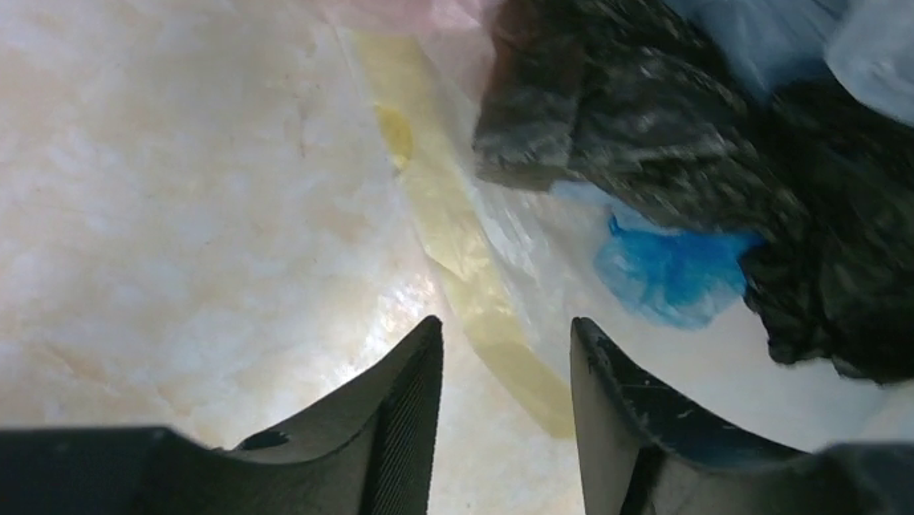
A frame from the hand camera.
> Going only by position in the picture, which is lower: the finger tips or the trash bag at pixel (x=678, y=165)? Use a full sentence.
The finger tips are lower in the picture.
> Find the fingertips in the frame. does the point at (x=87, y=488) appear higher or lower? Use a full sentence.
The point at (x=87, y=488) is lower in the frame.
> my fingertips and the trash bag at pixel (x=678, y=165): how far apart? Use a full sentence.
The distance from the fingertips to the trash bag at pixel (x=678, y=165) is 3.9 in.
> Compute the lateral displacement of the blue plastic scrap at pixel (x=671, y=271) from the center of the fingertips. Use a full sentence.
Laterally, the blue plastic scrap at pixel (x=671, y=271) lies away from the gripper tips by 3.3 in to the right.
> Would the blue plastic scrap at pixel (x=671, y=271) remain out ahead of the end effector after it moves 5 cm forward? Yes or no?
Yes
